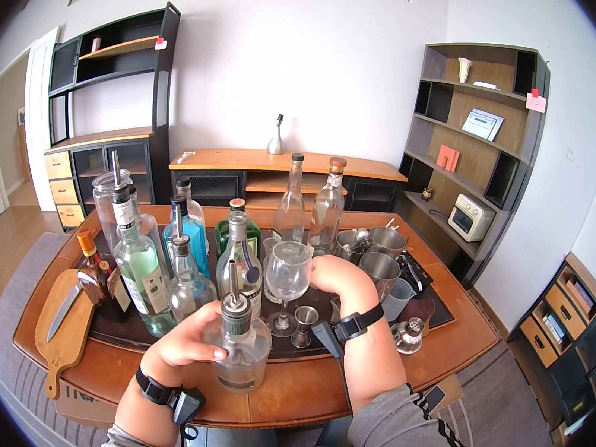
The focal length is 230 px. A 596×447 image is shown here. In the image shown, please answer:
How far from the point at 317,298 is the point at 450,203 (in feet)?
6.300

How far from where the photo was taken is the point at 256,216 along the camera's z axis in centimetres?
80.5

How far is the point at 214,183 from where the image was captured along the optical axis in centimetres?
143.5

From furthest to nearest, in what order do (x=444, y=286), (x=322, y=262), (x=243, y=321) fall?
(x=444, y=286), (x=322, y=262), (x=243, y=321)

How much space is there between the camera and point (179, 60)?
126.3cm

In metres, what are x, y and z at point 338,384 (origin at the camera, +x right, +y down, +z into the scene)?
(0.076, 0.307, 0.351)

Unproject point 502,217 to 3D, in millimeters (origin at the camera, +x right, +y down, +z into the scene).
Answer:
(1396, -29, 1096)

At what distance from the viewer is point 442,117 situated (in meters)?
1.658

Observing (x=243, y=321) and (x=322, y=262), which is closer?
(x=243, y=321)

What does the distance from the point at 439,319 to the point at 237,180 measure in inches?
53.50

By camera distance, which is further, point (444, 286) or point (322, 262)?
point (444, 286)

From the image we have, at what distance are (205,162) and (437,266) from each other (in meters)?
1.387

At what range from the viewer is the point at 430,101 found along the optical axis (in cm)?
156.9

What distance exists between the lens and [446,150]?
1.600m

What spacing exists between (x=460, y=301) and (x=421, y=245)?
0.289 m

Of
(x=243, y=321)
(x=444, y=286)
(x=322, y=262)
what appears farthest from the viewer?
(x=444, y=286)

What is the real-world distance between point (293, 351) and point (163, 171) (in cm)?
160.9

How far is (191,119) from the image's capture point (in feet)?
5.098

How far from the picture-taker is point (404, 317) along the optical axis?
491mm

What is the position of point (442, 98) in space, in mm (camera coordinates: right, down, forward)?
(1322, -1134, 1548)

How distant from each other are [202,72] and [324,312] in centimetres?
180.0

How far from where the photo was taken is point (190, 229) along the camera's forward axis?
43.1cm
